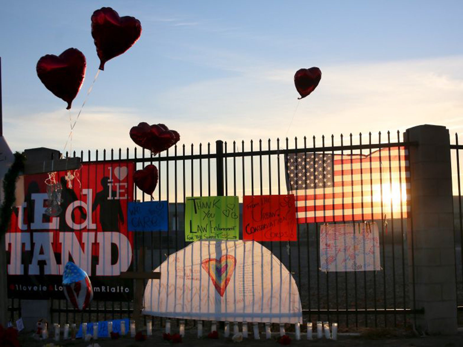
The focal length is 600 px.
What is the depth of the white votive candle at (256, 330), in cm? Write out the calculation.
Edge pixels: (255, 322), (257, 339)
True size ≈ 26.1 cm
Apparent size = √((257 − 255)² + (339 − 322)²) = 17 px
Depth = focal length × true size ÷ apparent size = 600 × 26.1 ÷ 17 = 921.2 cm
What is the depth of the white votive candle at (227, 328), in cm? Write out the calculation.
Edge pixels: (227, 321), (226, 337)
True size ≈ 24.5 cm
Apparent size = √((227 − 226)² + (337 − 321)²) = 16 px
Depth = focal length × true size ÷ apparent size = 600 × 24.5 ÷ 16 = 918.8 cm
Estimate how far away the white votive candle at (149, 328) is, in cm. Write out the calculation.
Edge pixels: (149, 319), (149, 335)
True size ≈ 25.7 cm
Apparent size = 335 − 319 = 16 px
Depth = focal length × true size ÷ apparent size = 600 × 25.7 ÷ 16 = 963.8 cm
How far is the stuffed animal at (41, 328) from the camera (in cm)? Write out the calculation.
Edge pixels: (43, 318), (40, 338)
True size ≈ 32.5 cm
Apparent size = √((43 − 40)² + (338 − 318)²) = 20 px
Depth = focal length × true size ÷ apparent size = 600 × 32.5 ÷ 20 = 975.0 cm
